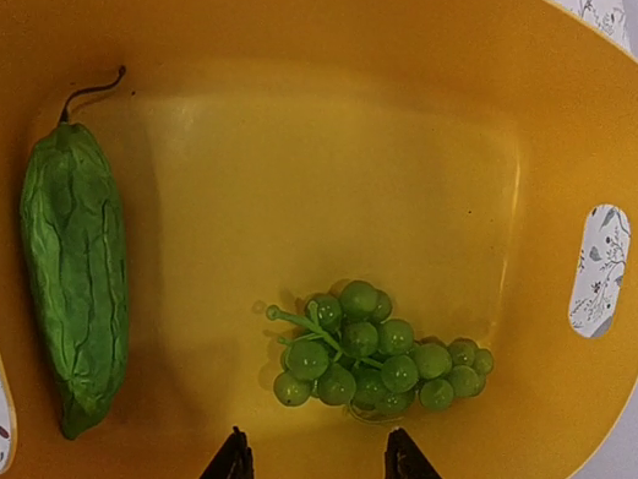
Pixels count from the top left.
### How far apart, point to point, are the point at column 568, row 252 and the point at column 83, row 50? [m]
About 0.271 metres

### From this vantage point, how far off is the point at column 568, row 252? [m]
About 0.229 metres

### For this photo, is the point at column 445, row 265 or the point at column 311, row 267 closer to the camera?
The point at column 311, row 267

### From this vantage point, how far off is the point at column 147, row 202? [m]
About 0.169 metres

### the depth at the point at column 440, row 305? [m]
About 0.252 metres

